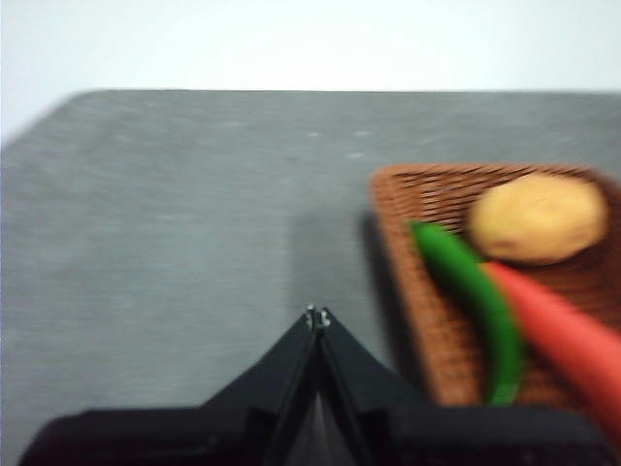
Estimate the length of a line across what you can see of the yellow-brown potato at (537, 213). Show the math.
Actual size ≈ 6.6 cm
Endpoints: (534, 264), (541, 174)
Size in the image = sqrt((541 - 534)^2 + (264 - 174)^2) = 90 px
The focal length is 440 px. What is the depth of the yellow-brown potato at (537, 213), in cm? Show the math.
Depth = focal length * actual size / size in the image = 440 * 6.6 / 90 = 32.3 cm
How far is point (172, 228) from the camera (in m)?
0.377
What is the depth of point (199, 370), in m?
0.256
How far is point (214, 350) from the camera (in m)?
0.268
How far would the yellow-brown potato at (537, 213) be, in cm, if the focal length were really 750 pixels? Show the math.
Depth = focal length * actual size / size in the image = 750 * 6.6 / 90 = 55.0 cm
